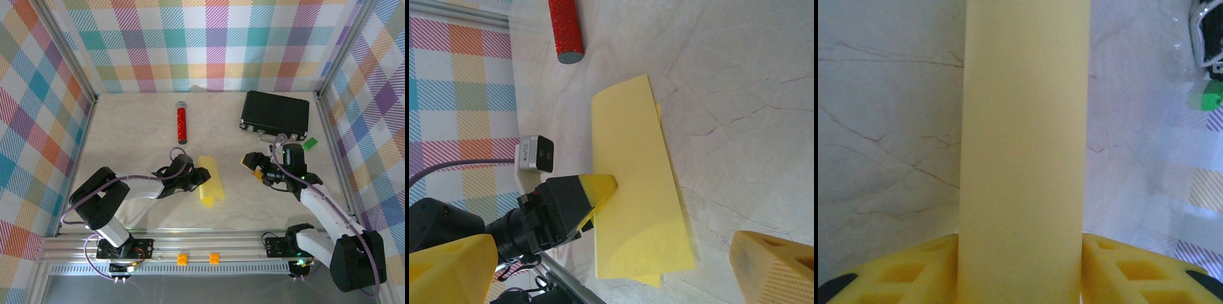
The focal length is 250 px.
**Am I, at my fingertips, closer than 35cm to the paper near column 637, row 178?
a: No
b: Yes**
b

